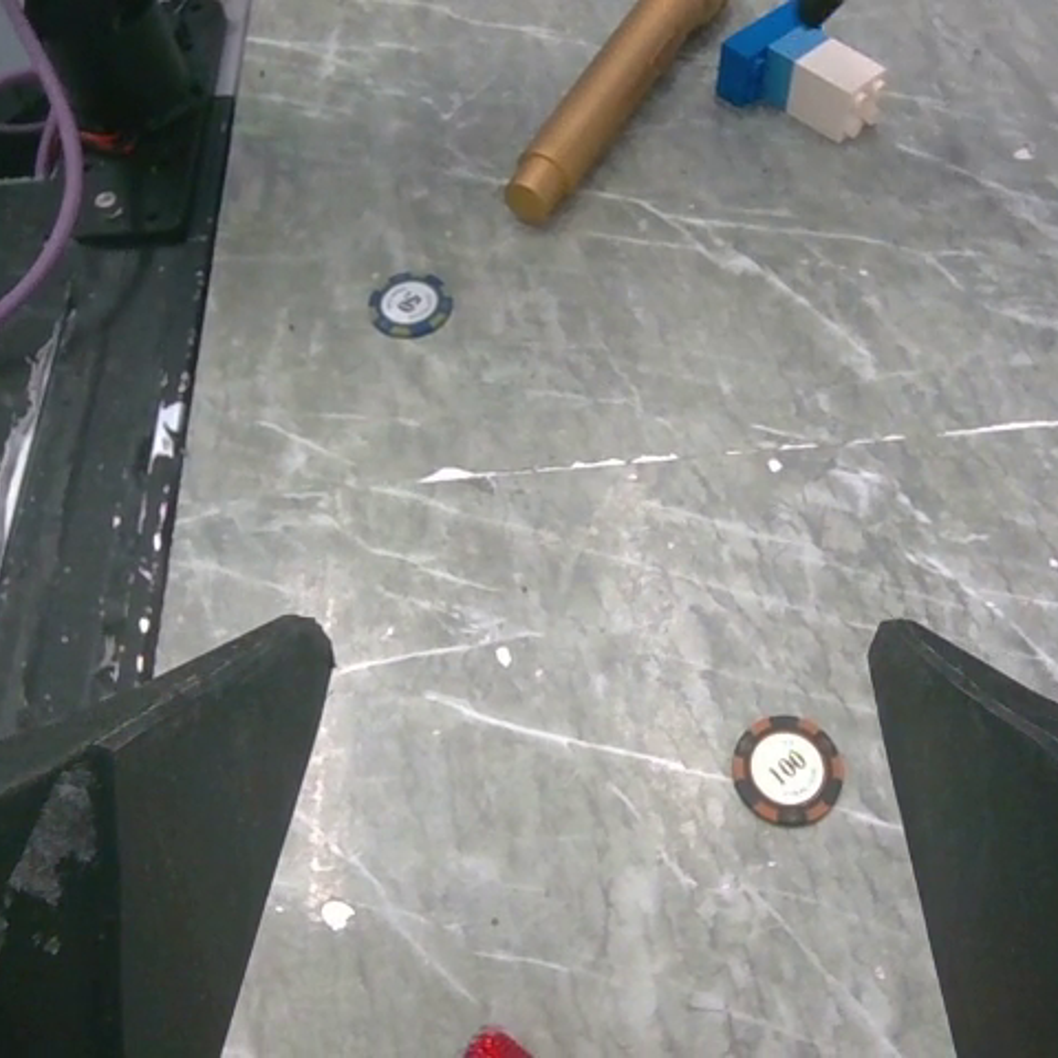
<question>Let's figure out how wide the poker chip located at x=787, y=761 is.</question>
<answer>40 mm</answer>
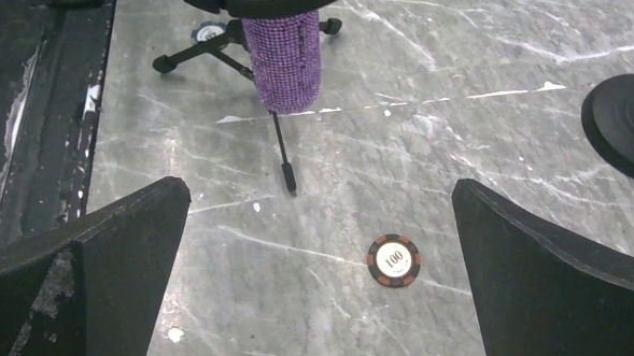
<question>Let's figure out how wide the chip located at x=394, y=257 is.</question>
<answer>39 mm</answer>
